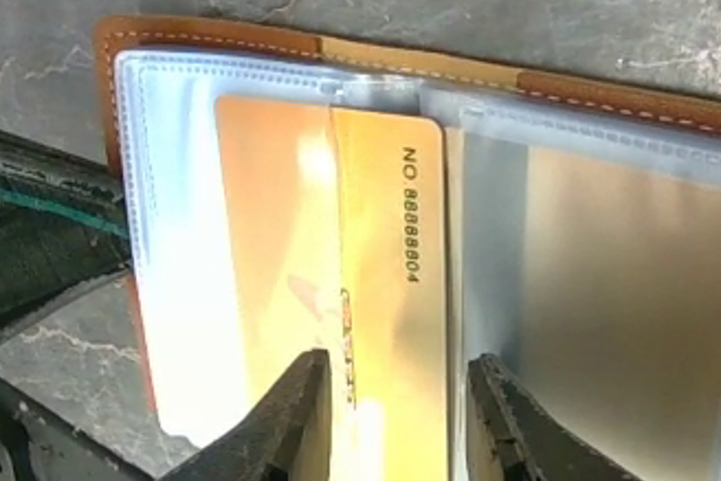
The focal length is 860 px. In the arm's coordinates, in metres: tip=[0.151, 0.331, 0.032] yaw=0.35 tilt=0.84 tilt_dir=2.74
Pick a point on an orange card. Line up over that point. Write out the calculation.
Orange card: at (381, 216)
Spot straight below the gripper: (432, 354)
Offset right in the picture ≈ -0.011 m
Offset up in the picture ≈ 0.025 m
Picture right, in the arm's axes = (cos(yaw), sin(yaw)) = (cos(0.35), sin(0.35)) = (0.939, 0.343)
Picture up, in the arm's axes = (-sin(yaw), cos(yaw)) = (-0.343, 0.939)
Move = offset right × picture right + offset up × picture up = -0.011 × (0.939, 0.343) + 0.025 × (-0.343, 0.939) = (-0.019, 0.020) m
New position = tip + move = (0.151, 0.331) + (-0.019, 0.020) = (0.132, 0.351) m
Length of the move = √((-0.019)² + 0.020²) = 0.028 m
Lined up before the move (within 0.02 m)? 0.028 ≥ 0.02, so no
